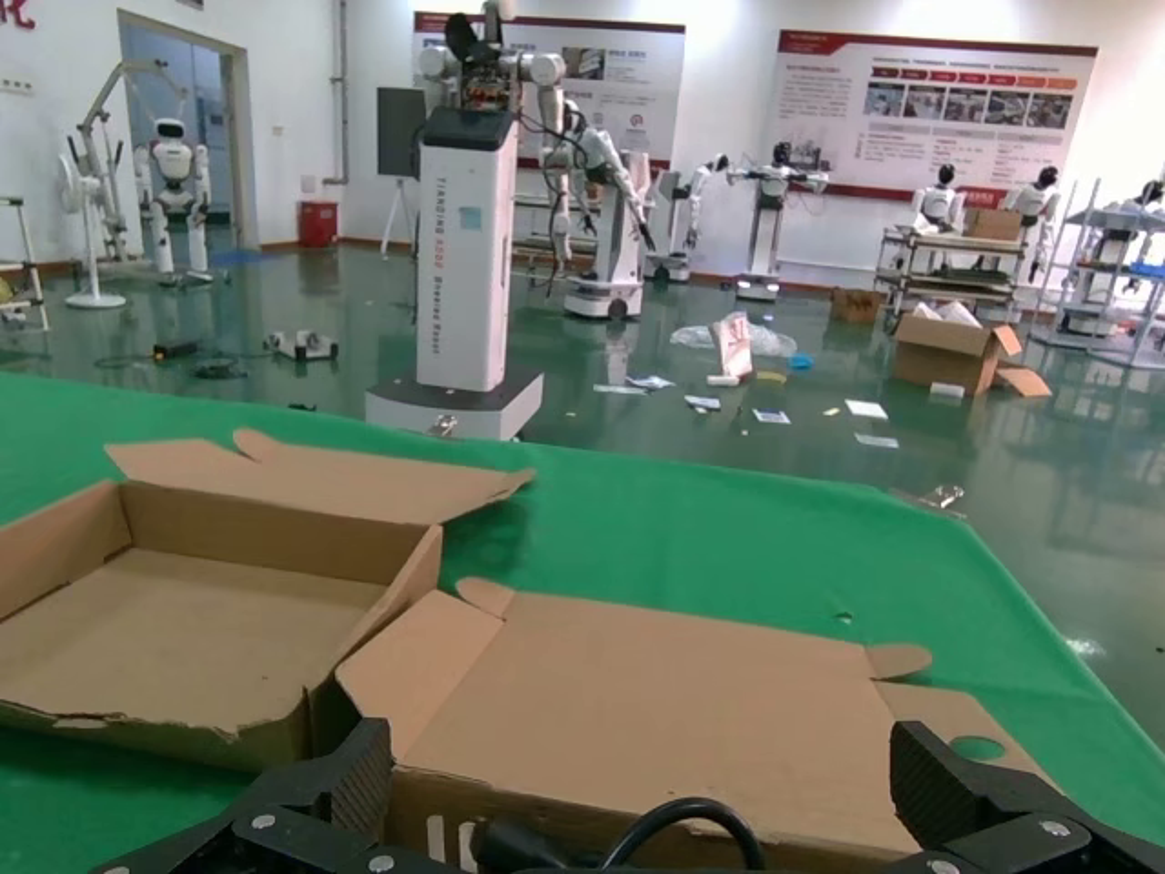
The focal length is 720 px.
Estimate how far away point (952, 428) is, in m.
3.734
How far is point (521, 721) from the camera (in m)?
0.333
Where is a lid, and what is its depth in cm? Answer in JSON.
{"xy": [330, 481], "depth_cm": 60.8}
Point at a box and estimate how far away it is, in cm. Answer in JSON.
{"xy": [184, 605], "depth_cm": 46.2}
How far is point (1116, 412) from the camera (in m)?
4.327
